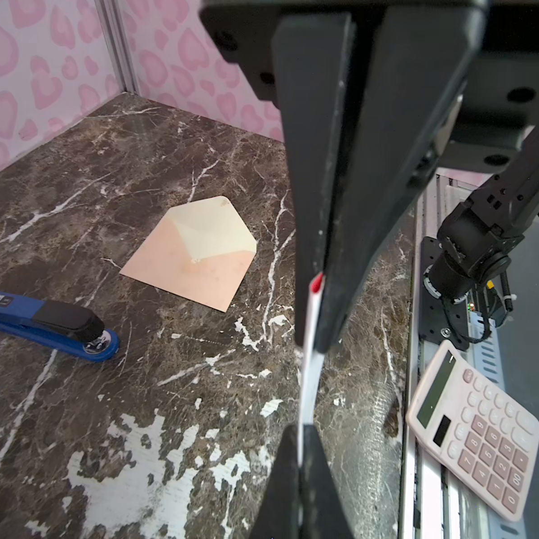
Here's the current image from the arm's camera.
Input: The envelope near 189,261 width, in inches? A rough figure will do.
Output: 6in
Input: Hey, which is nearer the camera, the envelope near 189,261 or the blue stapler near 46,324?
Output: the blue stapler
